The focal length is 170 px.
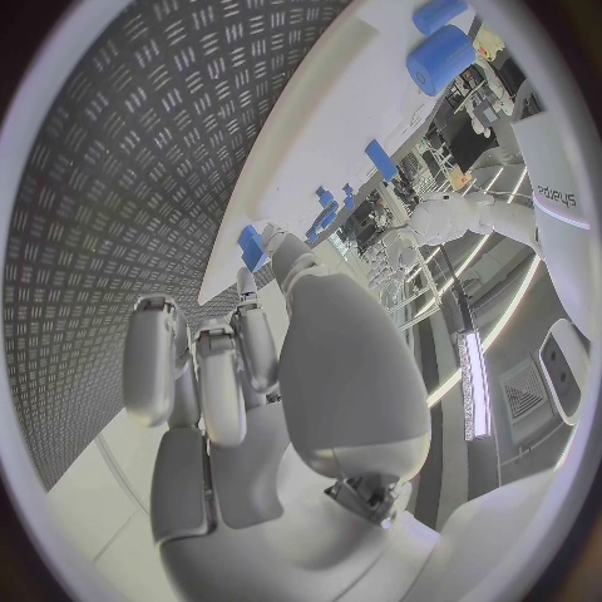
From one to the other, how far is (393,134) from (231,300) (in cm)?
33.9

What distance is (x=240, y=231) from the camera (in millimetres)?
122

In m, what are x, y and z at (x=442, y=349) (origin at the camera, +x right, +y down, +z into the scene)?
(2.167, 0.575, 1.902)

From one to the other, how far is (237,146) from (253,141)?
0.011m

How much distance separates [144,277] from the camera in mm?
81

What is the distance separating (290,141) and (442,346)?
2934mm

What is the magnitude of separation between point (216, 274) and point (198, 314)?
0.256 ft

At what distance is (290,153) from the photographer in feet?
0.259

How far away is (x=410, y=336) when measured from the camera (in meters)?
2.565

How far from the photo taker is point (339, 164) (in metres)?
0.132

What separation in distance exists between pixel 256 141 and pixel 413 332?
3.386 meters

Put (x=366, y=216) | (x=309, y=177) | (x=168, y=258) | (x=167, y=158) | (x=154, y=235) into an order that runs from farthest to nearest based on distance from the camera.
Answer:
(x=366, y=216), (x=309, y=177), (x=168, y=258), (x=154, y=235), (x=167, y=158)

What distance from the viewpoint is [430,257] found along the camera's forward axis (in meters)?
3.086

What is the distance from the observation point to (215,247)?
0.396 ft

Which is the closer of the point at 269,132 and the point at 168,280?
the point at 269,132

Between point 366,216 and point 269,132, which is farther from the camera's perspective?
point 366,216

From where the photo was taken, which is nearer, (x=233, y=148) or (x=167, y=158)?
(x=167, y=158)

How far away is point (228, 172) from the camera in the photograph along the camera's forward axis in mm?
80

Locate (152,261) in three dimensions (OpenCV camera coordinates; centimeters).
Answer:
(-8.5, -1.9, 7.9)

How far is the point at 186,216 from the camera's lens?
0.259 feet

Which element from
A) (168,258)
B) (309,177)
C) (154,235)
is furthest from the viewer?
(309,177)

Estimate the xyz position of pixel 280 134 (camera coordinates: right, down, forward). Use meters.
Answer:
(-0.008, -0.068, 0.071)

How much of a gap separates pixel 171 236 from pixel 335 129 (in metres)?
0.112
